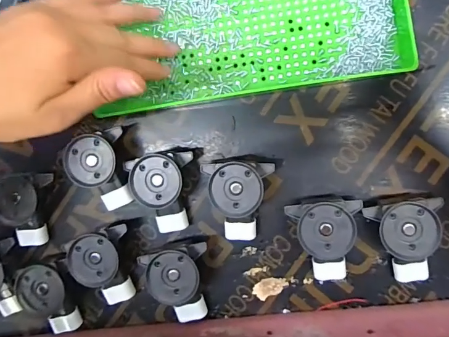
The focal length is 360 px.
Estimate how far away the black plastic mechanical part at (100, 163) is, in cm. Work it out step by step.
Endpoints: (98, 131), (110, 211)
Physical size: about 6.8 cm
Apparent size = sqrt((110 - 98)^2 + (211 - 131)^2) = 81 px
Depth = focal length * physical size / apparent size = 360 * 6.8 / 81 = 30.2 cm
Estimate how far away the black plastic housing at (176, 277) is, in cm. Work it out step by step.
Endpoints: (181, 242), (181, 322)
Physical size: about 6.7 cm
Apparent size = 322 - 242 = 80 px
Depth = focal length * physical size / apparent size = 360 * 6.7 / 80 = 30.1 cm
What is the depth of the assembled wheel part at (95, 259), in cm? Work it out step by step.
Endpoints: (112, 226), (112, 305)
Physical size: about 6.7 cm
Apparent size = 305 - 226 = 79 px
Depth = focal length * physical size / apparent size = 360 * 6.7 / 79 = 30.5 cm
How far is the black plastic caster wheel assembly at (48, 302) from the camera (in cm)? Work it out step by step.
Endpoints: (27, 266), (64, 333)
Physical size: about 6.5 cm
Apparent size = sqrt((64 - 27)^2 + (333 - 266)^2) = 77 px
Depth = focal length * physical size / apparent size = 360 * 6.5 / 77 = 30.4 cm
